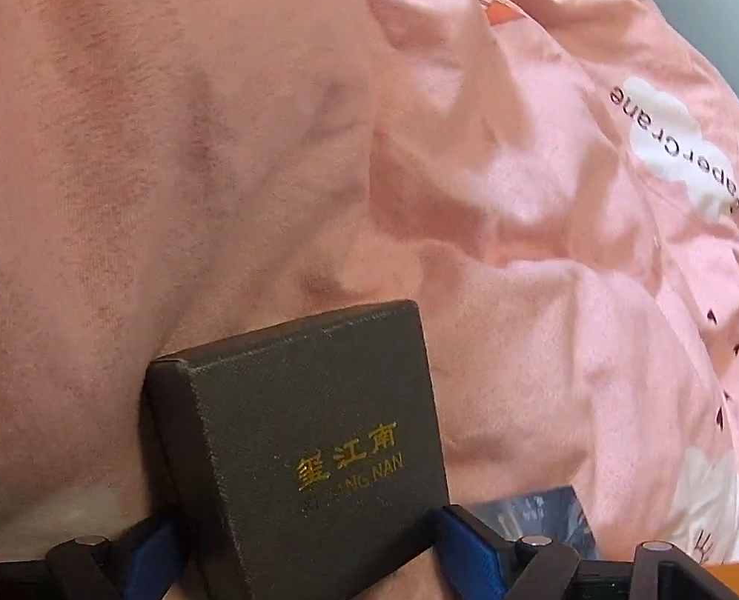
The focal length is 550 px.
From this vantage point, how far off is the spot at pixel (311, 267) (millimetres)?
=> 143 millimetres.
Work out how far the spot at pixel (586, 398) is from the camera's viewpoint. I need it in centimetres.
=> 20.8 centimetres.
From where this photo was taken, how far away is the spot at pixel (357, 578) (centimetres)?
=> 11.0 centimetres.
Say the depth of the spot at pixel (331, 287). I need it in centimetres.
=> 15.3 centimetres.
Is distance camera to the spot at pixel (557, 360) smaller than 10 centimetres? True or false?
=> False.
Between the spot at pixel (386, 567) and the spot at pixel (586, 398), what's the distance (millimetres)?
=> 127 millimetres.
